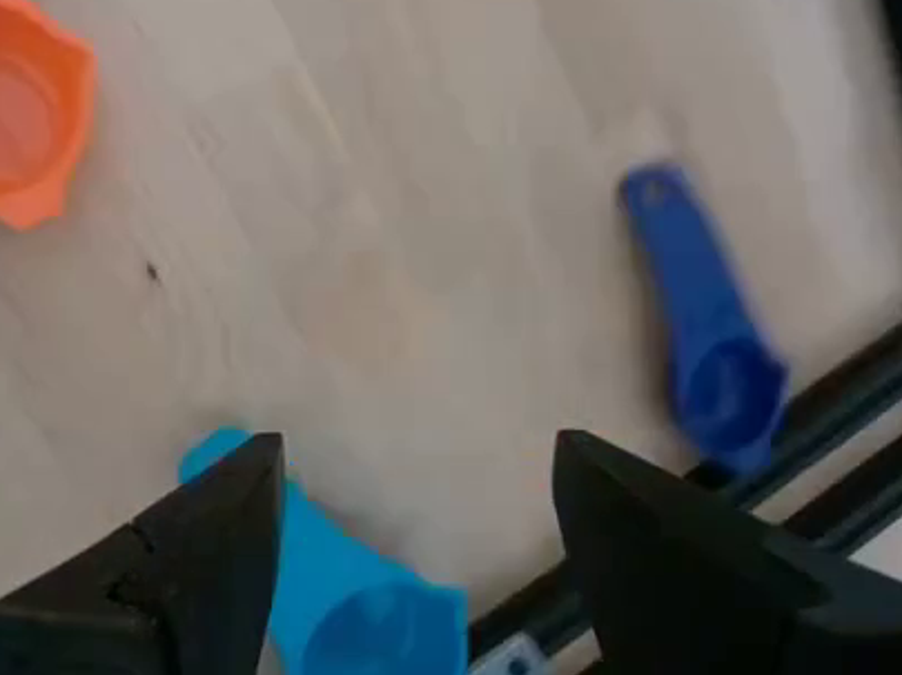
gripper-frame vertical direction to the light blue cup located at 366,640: down
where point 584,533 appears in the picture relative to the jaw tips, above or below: below
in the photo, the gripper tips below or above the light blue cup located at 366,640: above
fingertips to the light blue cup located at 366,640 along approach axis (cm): 13.3
